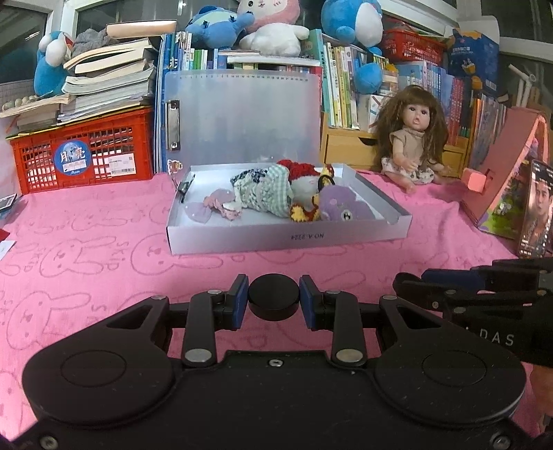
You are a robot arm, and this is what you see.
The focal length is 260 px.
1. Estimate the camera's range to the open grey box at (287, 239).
27.2 cm
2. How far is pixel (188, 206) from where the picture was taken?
33.4 cm
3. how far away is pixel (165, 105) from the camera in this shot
41.4 cm
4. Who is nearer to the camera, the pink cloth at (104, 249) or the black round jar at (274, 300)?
the black round jar
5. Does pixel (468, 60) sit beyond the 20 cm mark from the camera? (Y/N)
Y
